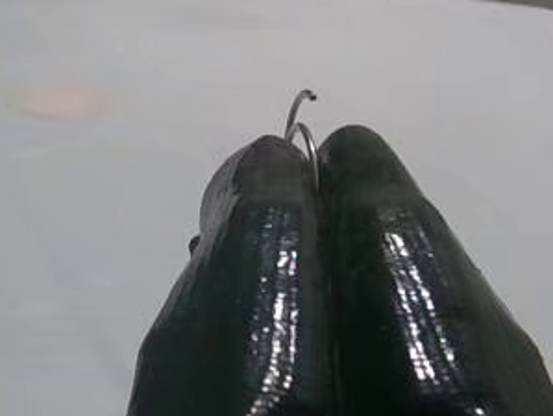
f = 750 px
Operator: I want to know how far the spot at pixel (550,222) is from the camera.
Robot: About 0.378 meters from the camera.
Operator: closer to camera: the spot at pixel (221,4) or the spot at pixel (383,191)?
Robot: The spot at pixel (383,191) is the nearer one.
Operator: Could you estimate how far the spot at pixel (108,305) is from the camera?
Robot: Around 0.282 meters.
